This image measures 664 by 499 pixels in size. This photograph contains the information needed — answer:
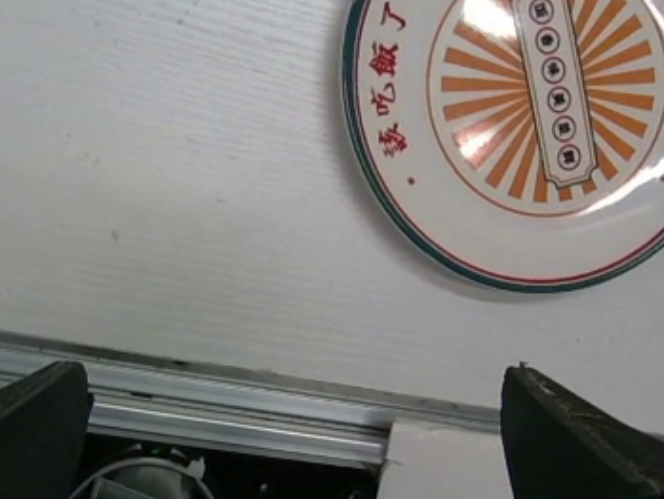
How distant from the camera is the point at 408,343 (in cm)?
33.2

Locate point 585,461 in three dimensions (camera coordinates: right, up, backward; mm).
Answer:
(35, -29, -101)

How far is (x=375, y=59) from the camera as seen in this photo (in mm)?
310

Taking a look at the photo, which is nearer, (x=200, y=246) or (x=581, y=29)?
(x=200, y=246)

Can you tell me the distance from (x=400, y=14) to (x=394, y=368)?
0.150 metres

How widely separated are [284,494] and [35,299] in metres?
0.134

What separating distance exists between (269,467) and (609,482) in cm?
24.6

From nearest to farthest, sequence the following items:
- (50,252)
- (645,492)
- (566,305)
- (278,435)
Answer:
(645,492), (50,252), (278,435), (566,305)

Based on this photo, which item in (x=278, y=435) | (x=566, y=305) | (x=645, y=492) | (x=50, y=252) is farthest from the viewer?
(x=566, y=305)

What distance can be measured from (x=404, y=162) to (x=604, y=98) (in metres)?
0.096

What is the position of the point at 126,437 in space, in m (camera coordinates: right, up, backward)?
(-0.086, -0.079, -0.308)

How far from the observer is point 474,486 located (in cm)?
34.0

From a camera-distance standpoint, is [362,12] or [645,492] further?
[362,12]

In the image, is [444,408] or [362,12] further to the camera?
[444,408]

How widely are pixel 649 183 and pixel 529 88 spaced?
0.071 m

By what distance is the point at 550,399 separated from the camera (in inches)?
4.71

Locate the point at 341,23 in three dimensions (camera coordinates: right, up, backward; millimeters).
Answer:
(4, 92, -314)

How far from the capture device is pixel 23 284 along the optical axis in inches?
11.72

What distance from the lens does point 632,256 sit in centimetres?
33.2

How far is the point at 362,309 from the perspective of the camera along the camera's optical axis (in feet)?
1.070

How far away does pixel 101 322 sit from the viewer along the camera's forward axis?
0.305 metres

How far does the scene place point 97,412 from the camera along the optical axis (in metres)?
0.305

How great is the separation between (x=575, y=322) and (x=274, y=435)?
5.81 inches
